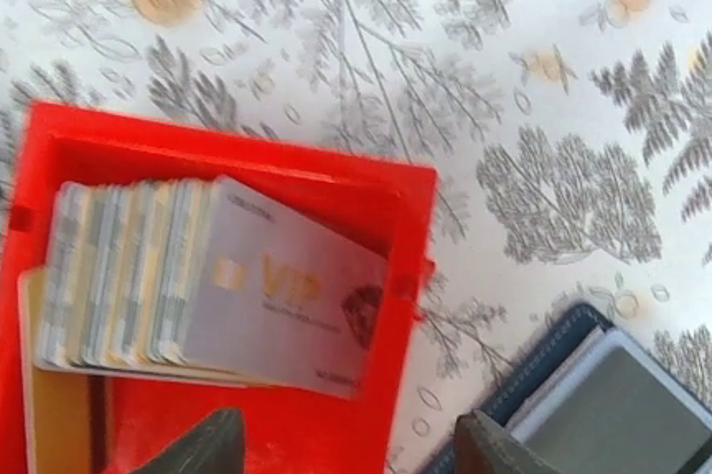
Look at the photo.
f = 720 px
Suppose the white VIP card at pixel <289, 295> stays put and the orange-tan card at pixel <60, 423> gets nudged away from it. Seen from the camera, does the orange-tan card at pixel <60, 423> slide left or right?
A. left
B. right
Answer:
A.
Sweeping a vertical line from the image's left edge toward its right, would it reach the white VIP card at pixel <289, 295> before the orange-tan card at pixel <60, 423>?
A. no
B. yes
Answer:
A.
